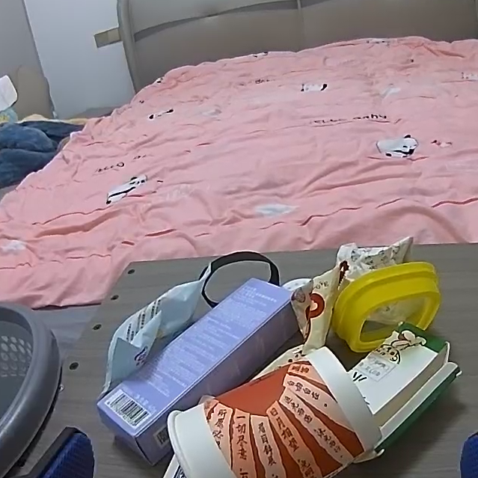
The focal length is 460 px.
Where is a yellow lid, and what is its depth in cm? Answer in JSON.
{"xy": [387, 298], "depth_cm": 26.0}
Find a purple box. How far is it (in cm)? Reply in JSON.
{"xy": [241, 334], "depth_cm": 29.7}
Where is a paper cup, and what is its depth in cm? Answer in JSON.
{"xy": [271, 439], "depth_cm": 18.4}
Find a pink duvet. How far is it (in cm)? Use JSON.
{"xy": [250, 152], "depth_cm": 94.1}
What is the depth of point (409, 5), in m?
1.812
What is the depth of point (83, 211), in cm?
90.0
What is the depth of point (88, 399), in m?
0.315
